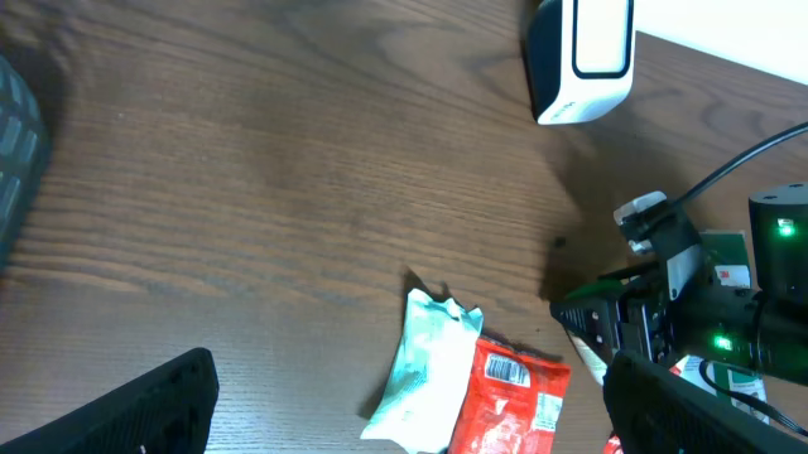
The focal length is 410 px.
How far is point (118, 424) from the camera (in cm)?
6.6
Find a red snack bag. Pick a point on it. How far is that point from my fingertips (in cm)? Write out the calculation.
Where the fingertips would meet: at (402, 372), depth ~ 9.5 cm
Red snack bag: at (518, 384), depth ~ 36.3 cm
Forward = object depth - fingertip depth = 36.3 - 9.5 = 26.8 cm
Right of the fingertips ~ 10.0 cm
Down from the fingertips ~ 10.6 cm
Total distance = sqrt(forward**2 + right**2 + down**2) = sqrt(26.8**2 + 10.0**2 + 10.6**2) = 30.5 cm
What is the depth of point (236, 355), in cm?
32.4
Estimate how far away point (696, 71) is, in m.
0.532
